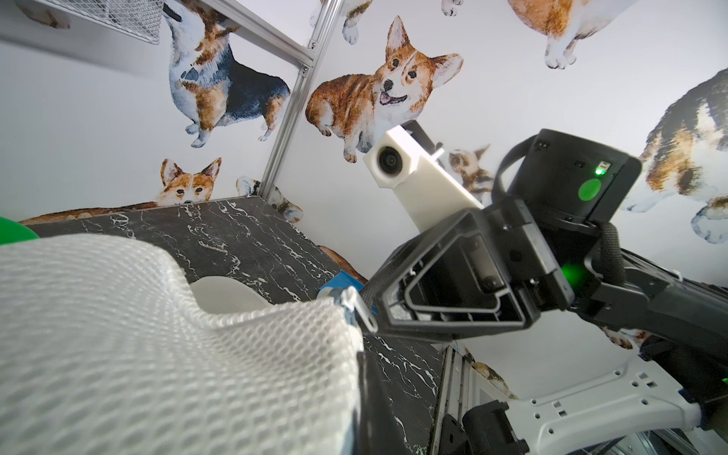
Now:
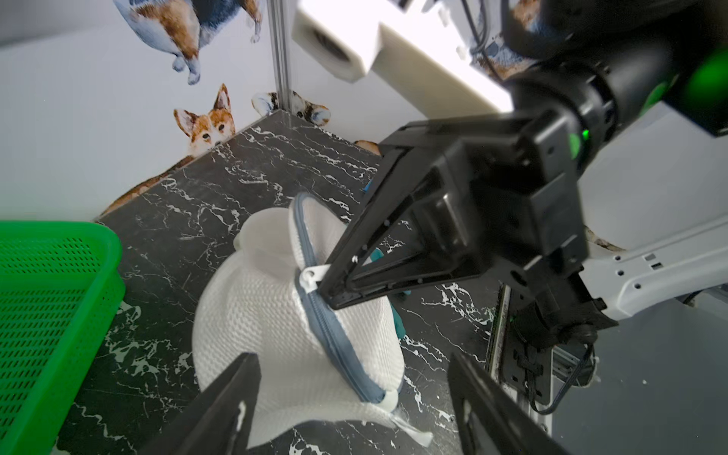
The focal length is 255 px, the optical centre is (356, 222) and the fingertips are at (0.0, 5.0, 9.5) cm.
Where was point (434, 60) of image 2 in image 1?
[453, 184]
